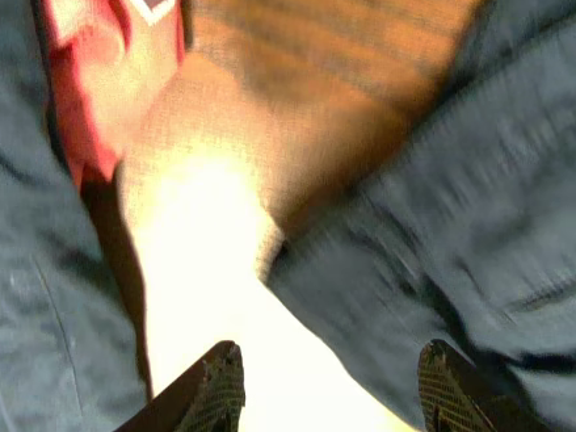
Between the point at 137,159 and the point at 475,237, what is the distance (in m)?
0.151

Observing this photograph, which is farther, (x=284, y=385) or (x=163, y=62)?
(x=284, y=385)

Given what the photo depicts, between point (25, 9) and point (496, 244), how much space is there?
7.49 inches

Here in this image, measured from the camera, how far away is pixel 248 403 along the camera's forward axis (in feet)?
0.756

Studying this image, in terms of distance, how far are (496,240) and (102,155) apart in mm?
167

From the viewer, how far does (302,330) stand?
0.215 meters

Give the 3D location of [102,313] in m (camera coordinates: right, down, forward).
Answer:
(-0.075, 0.040, 0.183)

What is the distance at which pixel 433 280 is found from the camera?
195mm

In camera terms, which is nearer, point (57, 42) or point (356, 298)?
point (57, 42)

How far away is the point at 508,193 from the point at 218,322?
0.148 m

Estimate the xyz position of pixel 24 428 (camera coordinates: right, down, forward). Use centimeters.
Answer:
(-11.6, 9.4, 20.2)

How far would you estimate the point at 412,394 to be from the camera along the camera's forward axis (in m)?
0.215

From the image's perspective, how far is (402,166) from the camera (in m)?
0.181

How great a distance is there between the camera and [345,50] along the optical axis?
0.167 m

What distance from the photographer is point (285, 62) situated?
16.9cm

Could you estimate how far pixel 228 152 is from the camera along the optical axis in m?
0.182

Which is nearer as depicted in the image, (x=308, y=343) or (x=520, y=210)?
(x=520, y=210)

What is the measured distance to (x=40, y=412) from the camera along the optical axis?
0.200 metres

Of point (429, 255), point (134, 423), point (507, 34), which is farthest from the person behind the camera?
point (429, 255)

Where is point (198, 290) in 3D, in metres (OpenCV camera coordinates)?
(-0.041, 0.035, 0.205)

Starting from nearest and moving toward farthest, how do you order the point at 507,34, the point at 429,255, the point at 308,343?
the point at 507,34 < the point at 429,255 < the point at 308,343
